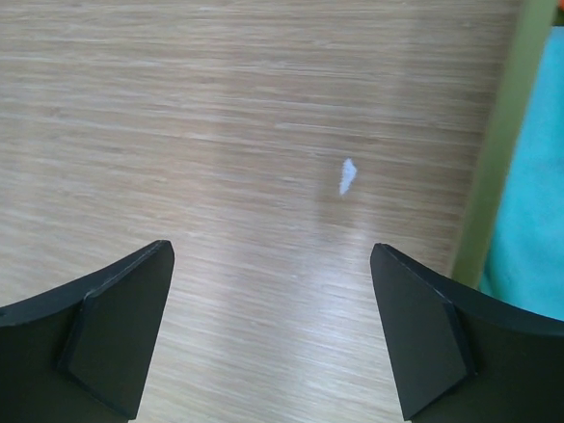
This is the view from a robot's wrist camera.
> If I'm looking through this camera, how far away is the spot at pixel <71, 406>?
3.1in
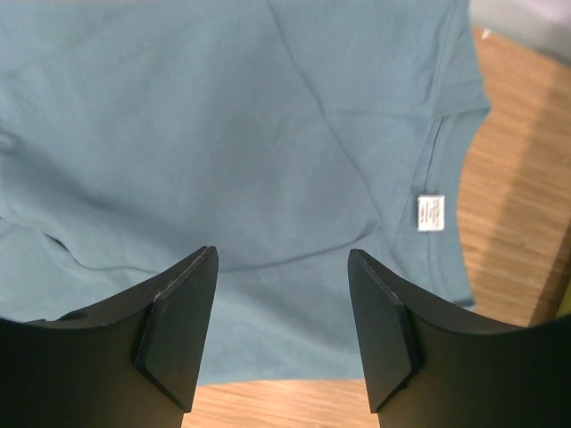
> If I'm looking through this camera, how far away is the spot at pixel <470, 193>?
10.7in
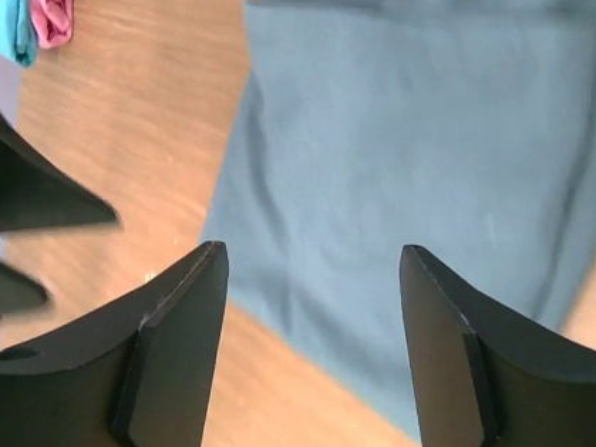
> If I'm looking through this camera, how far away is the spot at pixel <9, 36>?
22.7in
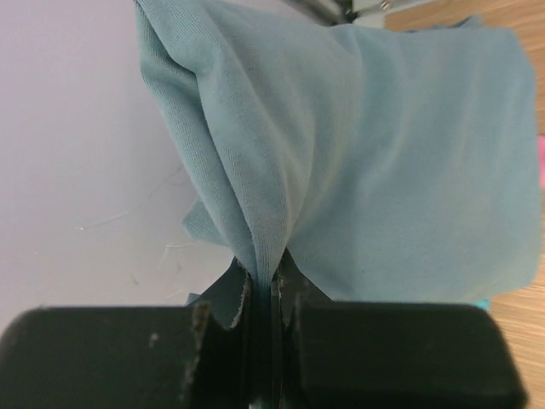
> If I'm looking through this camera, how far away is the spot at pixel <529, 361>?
11.8in
